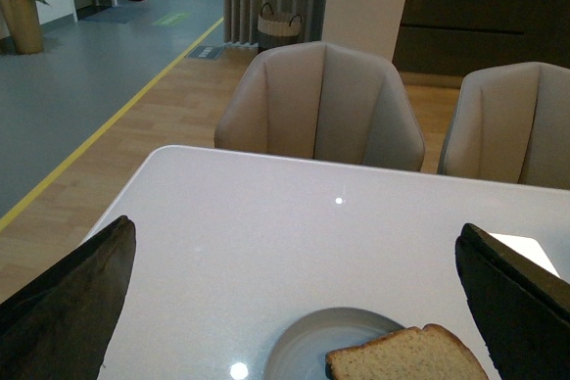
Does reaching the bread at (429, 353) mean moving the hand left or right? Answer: Right.
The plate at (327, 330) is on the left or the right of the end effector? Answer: Right.
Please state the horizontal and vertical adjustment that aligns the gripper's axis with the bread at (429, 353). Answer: Right: 6.6 inches, then down: 12.1 inches.
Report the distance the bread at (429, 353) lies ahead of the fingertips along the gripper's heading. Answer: 6.4 inches.
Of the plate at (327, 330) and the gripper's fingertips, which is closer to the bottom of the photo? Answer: The plate at (327, 330).
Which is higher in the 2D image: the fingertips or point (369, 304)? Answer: The fingertips.
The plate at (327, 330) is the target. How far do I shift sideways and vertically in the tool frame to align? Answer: Right: 2.9 inches, then down: 13.5 inches.
